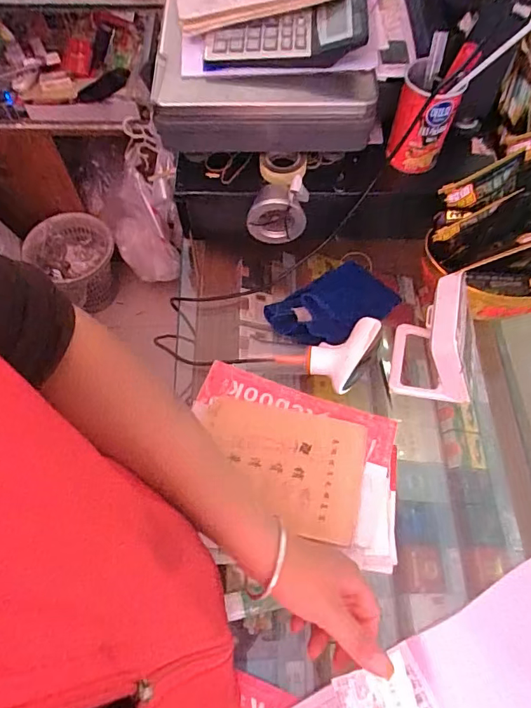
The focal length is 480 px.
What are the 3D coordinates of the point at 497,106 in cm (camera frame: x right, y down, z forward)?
(30.4, -32.4, 63.2)

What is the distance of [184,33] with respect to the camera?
573mm

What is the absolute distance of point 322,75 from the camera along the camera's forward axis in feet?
1.876

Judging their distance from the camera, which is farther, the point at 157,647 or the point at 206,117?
the point at 206,117

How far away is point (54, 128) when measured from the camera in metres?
1.269

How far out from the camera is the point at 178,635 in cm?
25.0

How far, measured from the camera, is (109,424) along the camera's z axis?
33.8 centimetres

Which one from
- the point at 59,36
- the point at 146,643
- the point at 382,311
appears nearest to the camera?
the point at 146,643

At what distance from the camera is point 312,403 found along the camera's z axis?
550mm

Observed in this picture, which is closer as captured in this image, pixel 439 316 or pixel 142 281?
pixel 439 316

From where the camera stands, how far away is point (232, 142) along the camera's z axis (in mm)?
586

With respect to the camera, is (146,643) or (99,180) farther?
(99,180)

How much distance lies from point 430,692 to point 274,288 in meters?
0.505

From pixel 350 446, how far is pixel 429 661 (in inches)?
8.36

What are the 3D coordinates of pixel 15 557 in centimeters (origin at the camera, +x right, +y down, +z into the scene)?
(-8.0, 6.5, 15.5)

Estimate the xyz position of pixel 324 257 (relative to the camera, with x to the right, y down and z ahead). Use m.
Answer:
(0.092, -0.152, 0.756)

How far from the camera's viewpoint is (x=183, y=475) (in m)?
0.362

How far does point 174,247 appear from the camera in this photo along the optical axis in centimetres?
149.2

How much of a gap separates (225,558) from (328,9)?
2.018 feet

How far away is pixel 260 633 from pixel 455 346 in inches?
14.34

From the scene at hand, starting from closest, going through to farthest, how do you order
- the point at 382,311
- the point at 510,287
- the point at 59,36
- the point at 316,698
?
the point at 316,698
the point at 510,287
the point at 382,311
the point at 59,36

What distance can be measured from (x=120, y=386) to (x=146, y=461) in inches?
2.29

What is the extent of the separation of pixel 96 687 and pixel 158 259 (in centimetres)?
147.8
